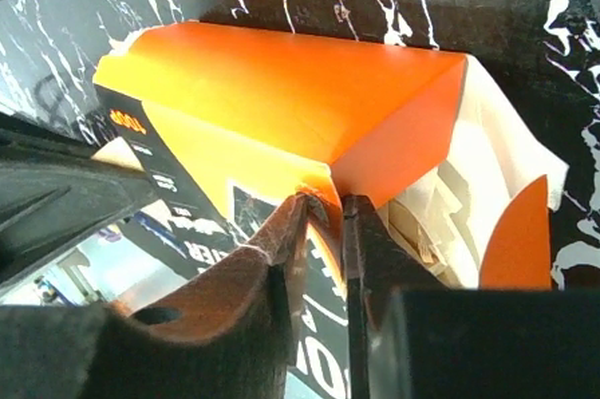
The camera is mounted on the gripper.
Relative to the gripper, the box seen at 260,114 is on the left.
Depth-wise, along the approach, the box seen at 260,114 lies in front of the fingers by 0.02m.
